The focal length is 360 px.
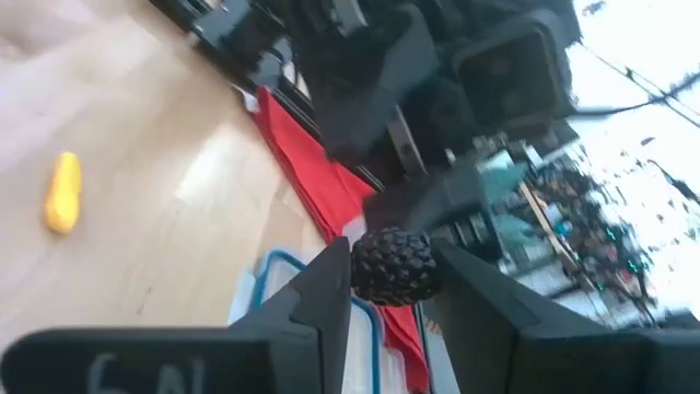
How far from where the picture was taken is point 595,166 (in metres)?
3.229

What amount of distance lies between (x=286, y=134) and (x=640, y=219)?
3571 millimetres

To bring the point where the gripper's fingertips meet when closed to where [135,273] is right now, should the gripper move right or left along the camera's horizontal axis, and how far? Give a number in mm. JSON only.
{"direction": "left", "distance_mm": 163}

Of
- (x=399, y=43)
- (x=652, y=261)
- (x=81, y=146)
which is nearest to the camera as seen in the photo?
(x=399, y=43)

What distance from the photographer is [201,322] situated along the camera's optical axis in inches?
10.67

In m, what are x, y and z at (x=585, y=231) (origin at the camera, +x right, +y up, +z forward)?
(2.101, -0.319, 3.119)

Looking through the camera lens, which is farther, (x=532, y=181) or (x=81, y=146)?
(x=532, y=181)

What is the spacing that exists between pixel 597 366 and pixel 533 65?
0.167 m

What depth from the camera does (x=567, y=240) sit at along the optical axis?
3.151 metres

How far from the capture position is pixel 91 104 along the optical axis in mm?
297

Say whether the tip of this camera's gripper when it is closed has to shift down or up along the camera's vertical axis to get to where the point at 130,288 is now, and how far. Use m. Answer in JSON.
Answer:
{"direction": "down", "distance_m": 0.046}

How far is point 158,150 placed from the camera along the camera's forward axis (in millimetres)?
325

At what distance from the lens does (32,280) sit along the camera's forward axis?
0.206 metres

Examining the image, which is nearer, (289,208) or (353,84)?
(353,84)

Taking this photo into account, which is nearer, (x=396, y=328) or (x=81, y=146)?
(x=81, y=146)

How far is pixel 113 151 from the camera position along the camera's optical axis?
291 millimetres

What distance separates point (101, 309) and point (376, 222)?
18.9 centimetres

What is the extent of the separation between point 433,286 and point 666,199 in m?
3.865

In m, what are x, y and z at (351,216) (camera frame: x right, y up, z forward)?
(0.004, -0.030, 0.520)

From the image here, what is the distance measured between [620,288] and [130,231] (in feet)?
11.929

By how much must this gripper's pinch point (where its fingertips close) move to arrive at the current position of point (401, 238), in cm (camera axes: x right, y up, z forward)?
(0.5, 0.6, -0.6)

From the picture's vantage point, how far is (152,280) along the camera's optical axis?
259mm

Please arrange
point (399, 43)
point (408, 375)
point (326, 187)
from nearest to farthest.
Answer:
point (399, 43), point (408, 375), point (326, 187)

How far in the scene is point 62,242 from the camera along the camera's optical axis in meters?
0.228

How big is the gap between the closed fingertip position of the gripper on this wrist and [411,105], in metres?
0.101

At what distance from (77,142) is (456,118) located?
0.914 feet

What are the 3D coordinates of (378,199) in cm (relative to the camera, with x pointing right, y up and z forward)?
(1.7, -0.2, 19.4)
